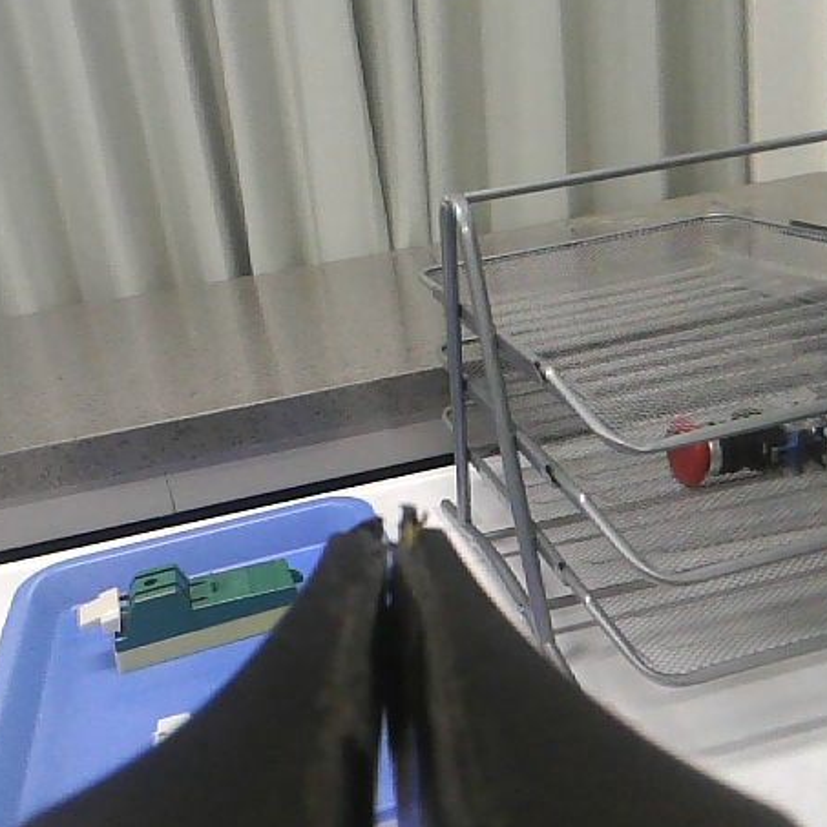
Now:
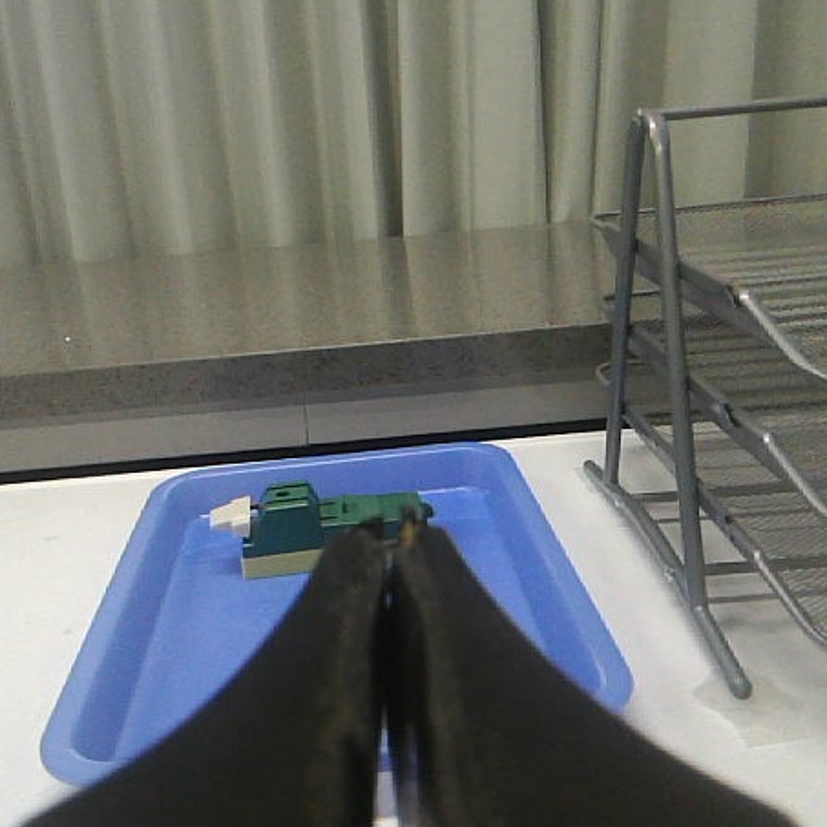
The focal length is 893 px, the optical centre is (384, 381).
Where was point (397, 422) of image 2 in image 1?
[261, 480]
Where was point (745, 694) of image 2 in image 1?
hidden
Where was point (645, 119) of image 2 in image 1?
[452, 204]
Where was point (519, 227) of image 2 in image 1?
[364, 257]
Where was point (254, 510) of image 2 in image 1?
[124, 601]
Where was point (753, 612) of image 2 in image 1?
[593, 637]
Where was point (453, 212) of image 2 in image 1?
[299, 247]
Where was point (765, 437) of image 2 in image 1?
[581, 498]
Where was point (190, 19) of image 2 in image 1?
[7, 75]
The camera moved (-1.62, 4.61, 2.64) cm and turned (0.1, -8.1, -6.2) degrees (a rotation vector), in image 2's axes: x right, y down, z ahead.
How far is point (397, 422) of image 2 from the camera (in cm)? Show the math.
Same point in image 1: (261, 480)
Lens distortion: small
Without the rotation = (261, 480) rotated by (-0.1, 8.1, 6.2) degrees = (378, 474)
Shift in y = 474 - 422 = 52 px
Pixels from centre = 474 - 381 = 93 px
Depth = (focal length × move down - pixels from centre × move ahead) / shift = (893 × 4.61 - 93 × 2.64) / 52 = (4116.73 - 245.52) / 52 = 3871.21 / 52 = 74.4 cm
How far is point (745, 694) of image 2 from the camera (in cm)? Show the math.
Same point in image 1: hidden, so can't triangulate
Estimated depth ≈ 41.9 cm
